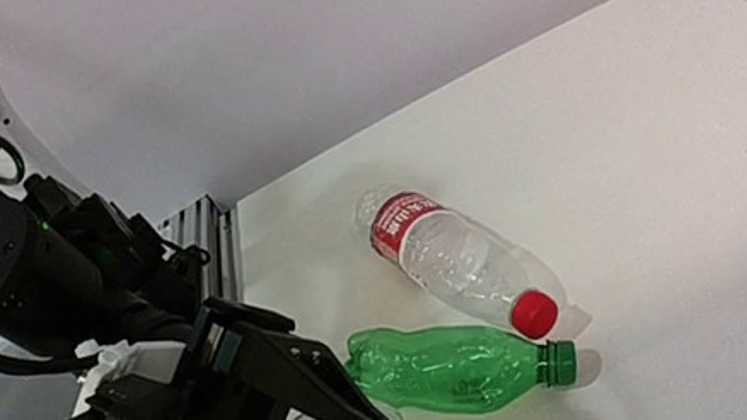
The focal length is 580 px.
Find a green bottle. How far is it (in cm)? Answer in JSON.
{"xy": [449, 371], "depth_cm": 36.9}
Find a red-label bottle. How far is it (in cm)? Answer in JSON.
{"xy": [449, 255], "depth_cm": 44.4}
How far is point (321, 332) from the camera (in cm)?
52.6
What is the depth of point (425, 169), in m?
0.61
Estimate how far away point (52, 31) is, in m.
0.64
